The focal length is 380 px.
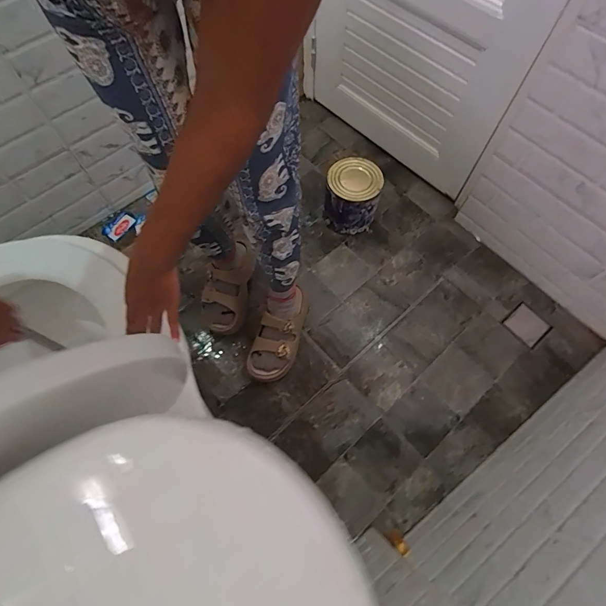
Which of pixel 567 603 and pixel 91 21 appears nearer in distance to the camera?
pixel 567 603

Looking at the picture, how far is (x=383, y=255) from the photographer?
107.5 cm

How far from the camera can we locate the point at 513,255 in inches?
39.99

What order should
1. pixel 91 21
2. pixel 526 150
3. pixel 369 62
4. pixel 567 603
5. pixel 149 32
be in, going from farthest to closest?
pixel 369 62 → pixel 526 150 → pixel 149 32 → pixel 91 21 → pixel 567 603

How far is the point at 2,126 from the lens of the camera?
2.491ft

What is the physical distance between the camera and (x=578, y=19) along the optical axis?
1.969 ft

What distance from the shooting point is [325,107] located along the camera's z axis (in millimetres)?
1235

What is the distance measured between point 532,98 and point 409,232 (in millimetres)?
441

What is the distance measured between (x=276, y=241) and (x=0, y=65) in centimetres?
61.0

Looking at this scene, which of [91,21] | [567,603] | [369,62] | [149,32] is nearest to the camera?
[567,603]

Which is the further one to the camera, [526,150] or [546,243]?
[546,243]

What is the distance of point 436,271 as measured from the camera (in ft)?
3.457

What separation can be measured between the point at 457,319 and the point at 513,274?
20.9 centimetres

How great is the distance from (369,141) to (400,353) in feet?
2.310

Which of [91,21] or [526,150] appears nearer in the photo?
[91,21]

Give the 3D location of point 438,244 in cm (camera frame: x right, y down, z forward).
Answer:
(39.2, -17.1, 108.9)

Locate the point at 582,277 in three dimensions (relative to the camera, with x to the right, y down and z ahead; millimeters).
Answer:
(666, -61, 899)

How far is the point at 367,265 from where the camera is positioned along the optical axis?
106.1 centimetres

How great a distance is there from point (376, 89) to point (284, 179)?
0.661 metres

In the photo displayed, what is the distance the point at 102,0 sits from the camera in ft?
1.283

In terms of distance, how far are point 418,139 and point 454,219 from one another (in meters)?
0.256

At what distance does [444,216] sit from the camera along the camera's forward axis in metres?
1.114

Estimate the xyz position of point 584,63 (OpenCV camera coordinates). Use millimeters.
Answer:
(489, -416, 635)
